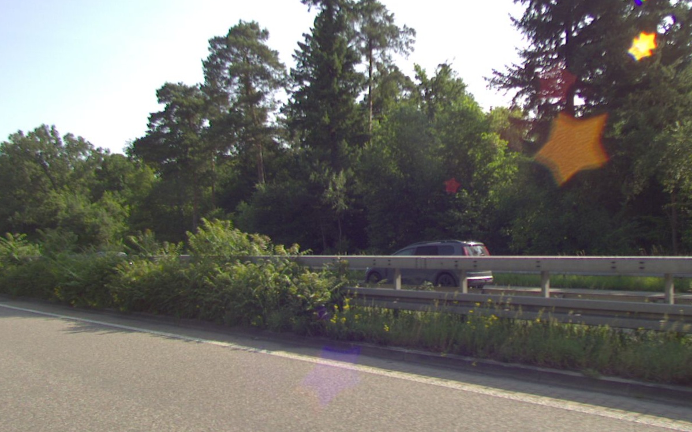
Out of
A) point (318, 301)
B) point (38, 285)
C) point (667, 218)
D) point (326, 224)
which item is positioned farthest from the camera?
point (326, 224)

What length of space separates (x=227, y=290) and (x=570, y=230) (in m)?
27.0

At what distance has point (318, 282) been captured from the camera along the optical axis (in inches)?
383

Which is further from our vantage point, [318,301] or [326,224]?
[326,224]

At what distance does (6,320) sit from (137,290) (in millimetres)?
3257

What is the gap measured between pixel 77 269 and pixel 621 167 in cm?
3051

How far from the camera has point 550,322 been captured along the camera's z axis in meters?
7.28

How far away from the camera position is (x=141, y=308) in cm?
1348

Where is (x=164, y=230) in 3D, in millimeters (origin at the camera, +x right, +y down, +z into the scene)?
(-20982, 1665, 68510)

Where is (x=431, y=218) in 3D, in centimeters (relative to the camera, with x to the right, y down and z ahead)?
(573, 16, 3786)

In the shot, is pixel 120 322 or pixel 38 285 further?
pixel 38 285

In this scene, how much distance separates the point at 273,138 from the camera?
55988mm

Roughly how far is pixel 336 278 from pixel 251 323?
1.76 m

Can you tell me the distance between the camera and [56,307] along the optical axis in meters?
16.7

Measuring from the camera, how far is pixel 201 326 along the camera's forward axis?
37.3ft

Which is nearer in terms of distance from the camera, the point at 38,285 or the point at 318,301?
the point at 318,301

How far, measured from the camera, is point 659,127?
2866cm

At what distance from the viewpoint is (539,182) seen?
34314 mm

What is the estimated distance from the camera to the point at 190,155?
178ft

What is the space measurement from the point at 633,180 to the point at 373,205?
56.4 ft

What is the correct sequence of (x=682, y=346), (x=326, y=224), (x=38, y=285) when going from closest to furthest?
(x=682, y=346) → (x=38, y=285) → (x=326, y=224)

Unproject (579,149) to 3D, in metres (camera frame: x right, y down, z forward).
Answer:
(13.01, -3.63, 31.49)

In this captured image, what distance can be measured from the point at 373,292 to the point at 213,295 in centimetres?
364
